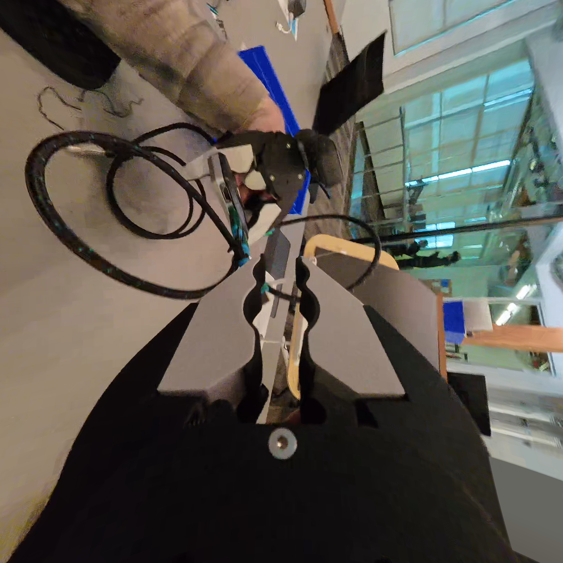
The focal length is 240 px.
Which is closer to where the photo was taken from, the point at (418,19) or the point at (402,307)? point at (402,307)
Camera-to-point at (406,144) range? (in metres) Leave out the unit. 4.85
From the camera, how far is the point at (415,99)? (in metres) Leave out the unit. 4.30
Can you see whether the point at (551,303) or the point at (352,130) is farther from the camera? point at (352,130)
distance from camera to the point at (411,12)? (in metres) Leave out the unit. 3.57
